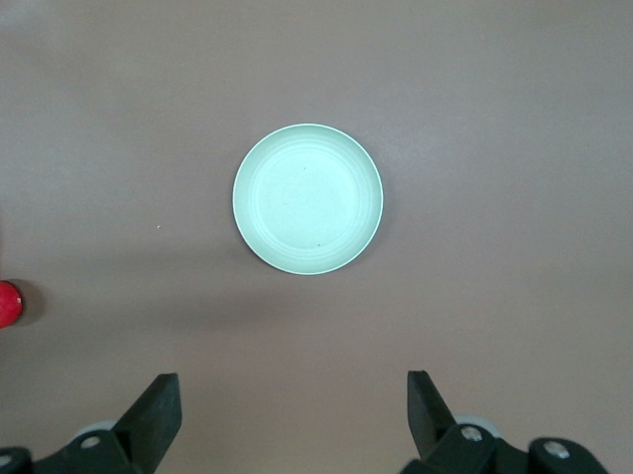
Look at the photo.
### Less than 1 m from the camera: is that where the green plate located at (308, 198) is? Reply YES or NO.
YES.

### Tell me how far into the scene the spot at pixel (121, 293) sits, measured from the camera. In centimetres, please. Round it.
62 cm.

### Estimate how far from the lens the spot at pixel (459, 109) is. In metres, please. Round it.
0.59 m.

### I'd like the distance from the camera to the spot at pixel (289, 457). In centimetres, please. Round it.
65 cm.

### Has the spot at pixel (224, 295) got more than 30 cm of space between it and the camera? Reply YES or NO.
YES.

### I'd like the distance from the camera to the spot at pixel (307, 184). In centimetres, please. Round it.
60 cm.

